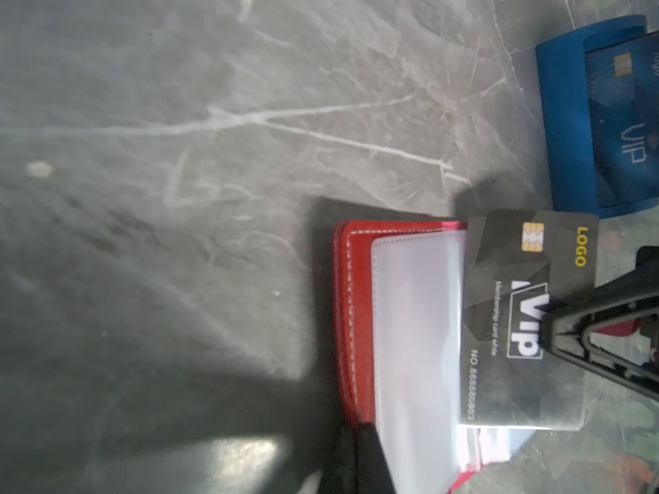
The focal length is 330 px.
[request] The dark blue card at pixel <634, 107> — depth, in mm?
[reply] roughly 182 mm
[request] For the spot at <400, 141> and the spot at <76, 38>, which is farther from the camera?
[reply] the spot at <400, 141>
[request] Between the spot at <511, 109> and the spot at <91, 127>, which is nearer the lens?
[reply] the spot at <91, 127>
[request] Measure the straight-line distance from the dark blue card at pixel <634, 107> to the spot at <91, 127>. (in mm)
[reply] roughly 261 mm
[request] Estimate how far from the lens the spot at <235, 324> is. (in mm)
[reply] roughly 85 mm
